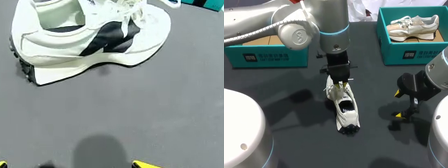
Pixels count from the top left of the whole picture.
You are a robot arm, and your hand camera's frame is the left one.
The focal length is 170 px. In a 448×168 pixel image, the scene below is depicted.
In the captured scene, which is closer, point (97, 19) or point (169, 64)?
point (97, 19)

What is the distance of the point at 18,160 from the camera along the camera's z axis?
0.187 m

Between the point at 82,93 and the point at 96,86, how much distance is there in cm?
2.4

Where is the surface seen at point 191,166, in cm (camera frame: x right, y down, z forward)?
(13.8, 12.5, 23.7)

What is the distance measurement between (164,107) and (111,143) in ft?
0.359

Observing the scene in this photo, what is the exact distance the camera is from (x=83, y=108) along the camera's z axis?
9.59 inches

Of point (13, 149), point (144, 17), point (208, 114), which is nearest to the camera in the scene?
point (13, 149)

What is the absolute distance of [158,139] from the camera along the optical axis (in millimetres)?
246

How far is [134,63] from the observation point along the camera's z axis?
29.3 centimetres

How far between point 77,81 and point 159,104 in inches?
5.37

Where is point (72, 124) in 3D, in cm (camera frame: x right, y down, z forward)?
(-5.4, 5.5, 22.9)

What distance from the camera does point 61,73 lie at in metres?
0.252

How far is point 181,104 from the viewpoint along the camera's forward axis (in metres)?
0.287

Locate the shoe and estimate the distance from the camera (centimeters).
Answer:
(82, 37), 21.5 centimeters

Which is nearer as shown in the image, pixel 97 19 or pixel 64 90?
pixel 97 19

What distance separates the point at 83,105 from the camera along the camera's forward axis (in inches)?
9.70

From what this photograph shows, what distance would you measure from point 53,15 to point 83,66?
0.090m

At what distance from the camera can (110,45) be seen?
24.9 cm
